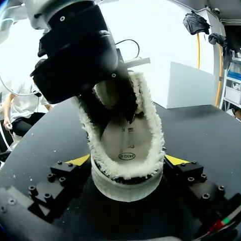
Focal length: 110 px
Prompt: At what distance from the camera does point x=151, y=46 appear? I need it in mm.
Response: About 1139 millimeters

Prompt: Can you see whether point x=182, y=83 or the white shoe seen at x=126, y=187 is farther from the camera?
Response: Point x=182, y=83

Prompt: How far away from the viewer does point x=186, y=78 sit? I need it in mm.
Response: About 263 millimeters

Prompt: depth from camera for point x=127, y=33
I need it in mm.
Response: About 1063 millimeters

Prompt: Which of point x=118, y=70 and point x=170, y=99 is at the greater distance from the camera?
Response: Point x=170, y=99

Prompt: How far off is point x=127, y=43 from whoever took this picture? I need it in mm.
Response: About 1097 millimeters

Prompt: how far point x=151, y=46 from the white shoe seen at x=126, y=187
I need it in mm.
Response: About 1567 millimeters

